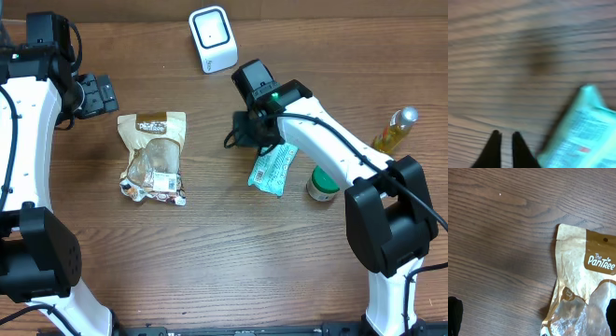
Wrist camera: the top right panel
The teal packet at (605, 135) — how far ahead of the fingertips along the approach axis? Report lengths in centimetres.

2.0 centimetres ahead.

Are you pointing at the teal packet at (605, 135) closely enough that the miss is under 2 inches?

Nope

